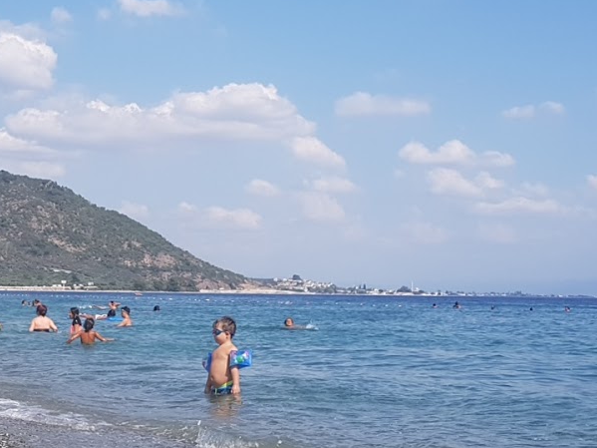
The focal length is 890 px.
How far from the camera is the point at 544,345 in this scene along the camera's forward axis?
125 ft

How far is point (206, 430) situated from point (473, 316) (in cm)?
6822

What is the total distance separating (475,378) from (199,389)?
7480mm

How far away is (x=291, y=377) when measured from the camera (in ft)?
73.3

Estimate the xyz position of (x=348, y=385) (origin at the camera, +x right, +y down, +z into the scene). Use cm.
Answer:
(107, 366, 2101)

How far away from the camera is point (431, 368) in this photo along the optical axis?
84.6 feet

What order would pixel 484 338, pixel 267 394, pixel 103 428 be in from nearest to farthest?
1. pixel 103 428
2. pixel 267 394
3. pixel 484 338

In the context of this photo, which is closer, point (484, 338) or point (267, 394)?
point (267, 394)

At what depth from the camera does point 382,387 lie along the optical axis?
20840mm

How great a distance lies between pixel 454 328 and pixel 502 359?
23799mm

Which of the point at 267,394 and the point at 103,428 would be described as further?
the point at 267,394

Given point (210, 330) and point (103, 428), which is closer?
point (103, 428)

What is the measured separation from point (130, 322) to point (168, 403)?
79.0ft

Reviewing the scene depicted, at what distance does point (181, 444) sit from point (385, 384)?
8791 millimetres

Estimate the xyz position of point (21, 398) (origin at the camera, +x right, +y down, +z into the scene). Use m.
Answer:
(-5.69, 3.56, 18.06)

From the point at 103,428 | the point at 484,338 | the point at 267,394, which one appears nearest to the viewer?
the point at 103,428

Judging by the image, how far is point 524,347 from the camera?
3618 cm

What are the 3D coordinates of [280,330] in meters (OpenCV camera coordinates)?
(-1.07, 5.51, 47.35)

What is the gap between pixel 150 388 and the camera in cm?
1978

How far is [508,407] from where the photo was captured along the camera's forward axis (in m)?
18.2

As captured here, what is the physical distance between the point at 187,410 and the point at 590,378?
12.0 meters

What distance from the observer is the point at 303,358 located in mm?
28305

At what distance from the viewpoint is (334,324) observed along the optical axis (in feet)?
182
